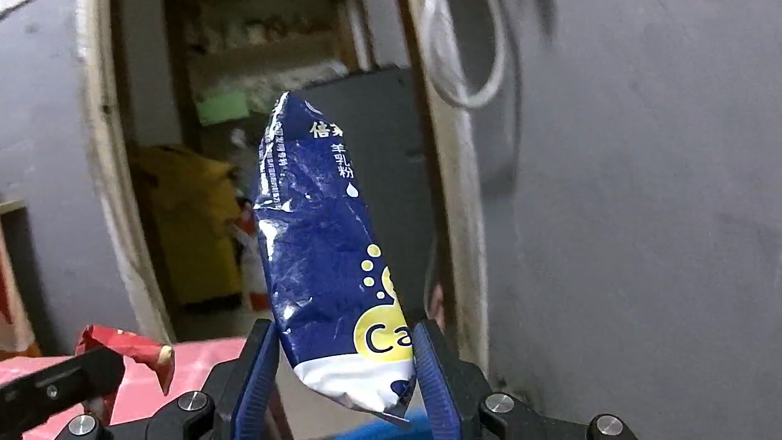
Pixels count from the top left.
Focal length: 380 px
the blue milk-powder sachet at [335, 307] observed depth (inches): 5
